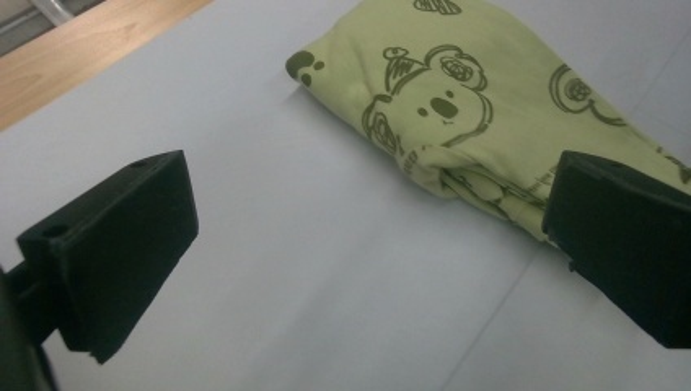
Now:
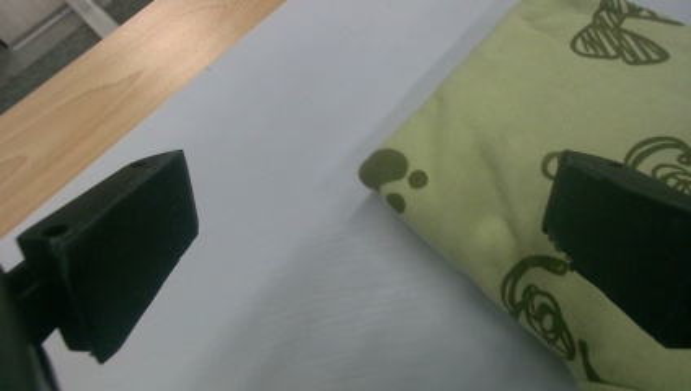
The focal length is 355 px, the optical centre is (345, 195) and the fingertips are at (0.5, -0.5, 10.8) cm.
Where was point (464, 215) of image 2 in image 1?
[342, 81]
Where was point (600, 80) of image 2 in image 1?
[424, 19]
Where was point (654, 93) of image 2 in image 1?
[450, 26]
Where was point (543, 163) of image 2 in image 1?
[384, 51]
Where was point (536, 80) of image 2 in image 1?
[390, 18]
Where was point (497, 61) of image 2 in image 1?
[371, 8]
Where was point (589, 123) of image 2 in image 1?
[413, 36]
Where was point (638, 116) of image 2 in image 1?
[439, 35]
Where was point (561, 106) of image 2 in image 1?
[400, 29]
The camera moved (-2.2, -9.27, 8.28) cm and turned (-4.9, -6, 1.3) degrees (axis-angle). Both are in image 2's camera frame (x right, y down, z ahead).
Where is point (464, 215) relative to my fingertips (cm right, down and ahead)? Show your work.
Match in image 1: (342, 81)
Lens distortion: small
Without the rotation = (342, 81) rotated by (4.9, 6, -1.3) degrees = (377, 46)
Shift in y = 46 - 215 = -169 px
Pixels from centre = 46 - 195 = -149 px
Depth = (focal length * move down - pixels from centre * move ahead) / shift = (355 * (-9.27) - (-149) * 8.28) / (-169) = (-3290.85 - (-1233.72)) / (-169) = -2057.13 / (-169) = 12.2 cm
Right of the camera = (x - centre x) * depth / focal length = (464 - 345) * 12.2 / 355 = 4.1 cm
Down from the camera = (y - centre y) * depth / focal length = (215 - 195) * 12.2 / 355 = 0.7 cm
From the fingertips = (right, down, depth) - fingertips = (4.1, 0.7, 12.2) - (0.5, -0.5, 10.8) = (3.6, 1.2, 1.4) cm
Between the fingers? maybe
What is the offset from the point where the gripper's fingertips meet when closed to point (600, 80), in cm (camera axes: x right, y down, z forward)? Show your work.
Match in image 1: (424, 19)
Lens distortion: small
Without the rotation = (424, 19) rotated by (4.9, 6, -1.3) degrees = (464, -29)
Shift in x = 464 - 600 = -136 px
Pixels from centre = 464 - 345 = 119 px
Depth = (focal length * move right - pixels from centre * move ahead) / shift = (355 * (-2.2) - 119 * 8.28) / (-136) = (-781 - 985.32) / (-136) = -1766.32 / (-136) = 13.0 cm
Right of the camera = (x - centre x) * depth / focal length = (600 - 345) * 13.0 / 355 = 9.3 cm
Down from the camera = (y - centre y) * depth / focal length = (80 - 195) * 13.0 / 355 = -4.2 cm
From the fingertips = (right, down, depth) - fingertips = (9.3, -4.2, 13.0) - (0.5, -0.5, 10.8) = (8.8, -3.7, 2.2) cm
Between the fingers? no
